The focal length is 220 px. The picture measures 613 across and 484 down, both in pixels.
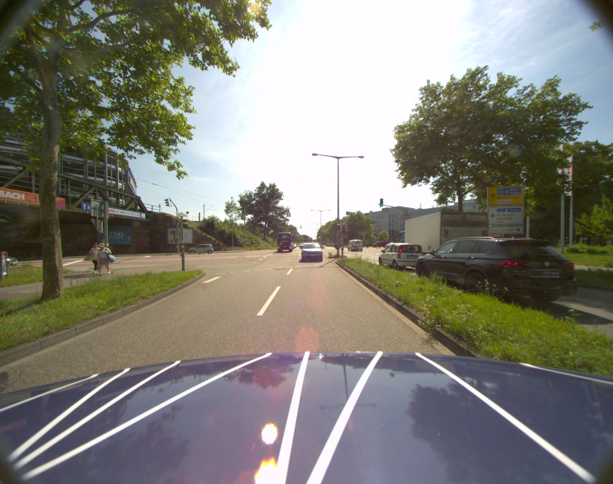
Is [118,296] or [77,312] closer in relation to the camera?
[77,312]

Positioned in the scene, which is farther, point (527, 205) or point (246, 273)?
point (527, 205)

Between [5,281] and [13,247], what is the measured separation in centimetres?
3029

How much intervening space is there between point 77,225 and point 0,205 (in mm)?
9779

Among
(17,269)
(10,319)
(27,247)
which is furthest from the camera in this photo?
(27,247)

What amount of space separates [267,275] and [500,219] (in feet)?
47.1

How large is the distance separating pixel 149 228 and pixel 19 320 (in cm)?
3499

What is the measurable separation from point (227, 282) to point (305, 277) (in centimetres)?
363

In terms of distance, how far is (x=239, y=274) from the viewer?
12080mm

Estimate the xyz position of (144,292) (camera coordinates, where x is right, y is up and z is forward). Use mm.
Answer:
(-5074, -1499, 6691)

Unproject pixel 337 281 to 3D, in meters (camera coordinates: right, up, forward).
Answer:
(1.30, -1.59, 9.26)

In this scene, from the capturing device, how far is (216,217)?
4162 cm

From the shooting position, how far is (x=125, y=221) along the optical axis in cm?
3288

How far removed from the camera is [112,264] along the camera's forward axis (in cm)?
1071

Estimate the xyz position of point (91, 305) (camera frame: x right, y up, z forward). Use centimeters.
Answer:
(-523, -148, 521)

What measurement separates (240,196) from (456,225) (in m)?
65.1

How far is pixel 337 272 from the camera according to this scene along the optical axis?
1209 centimetres

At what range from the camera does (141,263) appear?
1902cm

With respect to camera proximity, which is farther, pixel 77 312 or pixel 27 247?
pixel 27 247

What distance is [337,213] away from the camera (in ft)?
71.1

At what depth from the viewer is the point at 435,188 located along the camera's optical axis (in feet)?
60.2

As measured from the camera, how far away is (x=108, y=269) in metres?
10.9

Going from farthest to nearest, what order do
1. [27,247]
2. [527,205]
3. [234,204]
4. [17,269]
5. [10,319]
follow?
[234,204]
[27,247]
[527,205]
[17,269]
[10,319]
